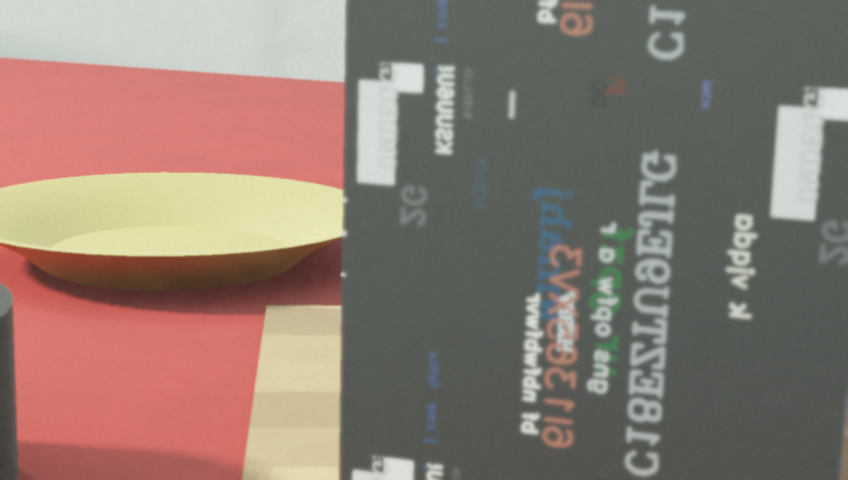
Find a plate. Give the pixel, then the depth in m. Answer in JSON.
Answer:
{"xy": [168, 228], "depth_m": 0.671}

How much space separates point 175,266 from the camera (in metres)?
0.560

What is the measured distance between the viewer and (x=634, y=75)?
28.4cm

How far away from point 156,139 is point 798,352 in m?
0.700

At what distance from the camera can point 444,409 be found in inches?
12.17

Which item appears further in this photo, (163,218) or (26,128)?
(26,128)

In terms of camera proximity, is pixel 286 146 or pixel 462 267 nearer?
pixel 462 267

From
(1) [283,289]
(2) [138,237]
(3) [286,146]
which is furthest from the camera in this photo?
(3) [286,146]

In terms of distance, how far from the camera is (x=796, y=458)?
28.9 cm

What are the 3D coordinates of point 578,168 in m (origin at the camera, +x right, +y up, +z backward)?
(0.029, 0.013, -0.291)

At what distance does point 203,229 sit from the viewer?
671mm

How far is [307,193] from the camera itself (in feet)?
2.236

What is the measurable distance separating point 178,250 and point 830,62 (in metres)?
0.397

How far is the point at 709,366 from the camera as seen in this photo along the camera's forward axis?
0.953ft

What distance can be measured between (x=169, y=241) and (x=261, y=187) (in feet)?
0.209

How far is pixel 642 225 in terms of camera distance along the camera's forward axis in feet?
0.949

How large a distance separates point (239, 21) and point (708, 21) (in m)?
4.105

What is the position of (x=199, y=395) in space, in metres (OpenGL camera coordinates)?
(-0.066, -0.046, -0.461)
